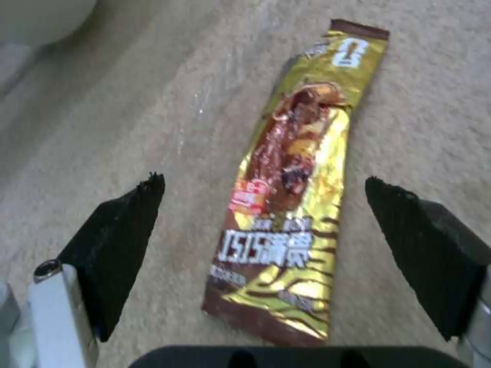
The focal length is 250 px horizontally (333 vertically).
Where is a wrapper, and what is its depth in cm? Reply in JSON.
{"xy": [292, 194], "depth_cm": 15.9}
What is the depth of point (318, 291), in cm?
13.6
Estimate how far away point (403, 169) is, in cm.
15.3
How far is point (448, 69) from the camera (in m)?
0.170
